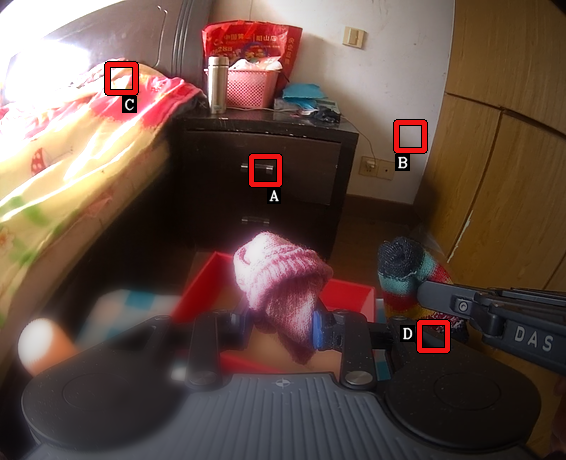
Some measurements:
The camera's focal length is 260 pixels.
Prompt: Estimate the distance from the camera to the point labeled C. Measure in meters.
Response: 0.655m.

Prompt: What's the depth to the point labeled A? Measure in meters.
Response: 0.721m.

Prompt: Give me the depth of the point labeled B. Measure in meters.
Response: 1.011m.

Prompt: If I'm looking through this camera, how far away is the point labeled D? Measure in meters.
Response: 0.078m.

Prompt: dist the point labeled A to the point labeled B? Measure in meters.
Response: 0.729m.

